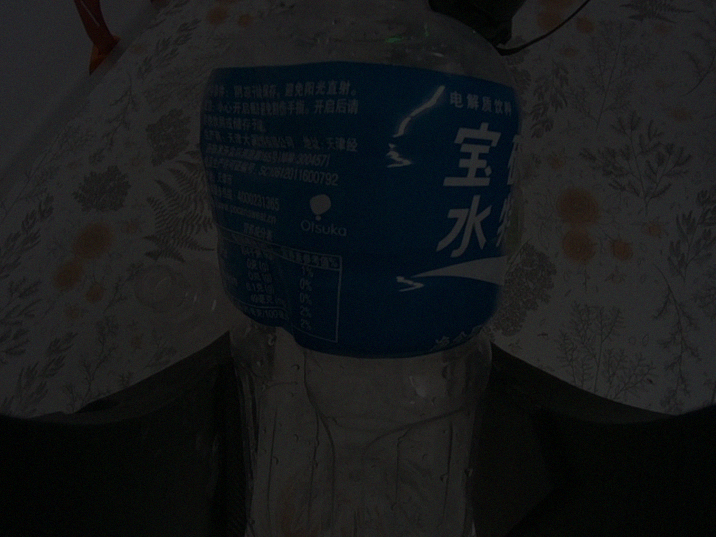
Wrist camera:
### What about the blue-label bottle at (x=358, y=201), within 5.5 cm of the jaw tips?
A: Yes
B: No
B

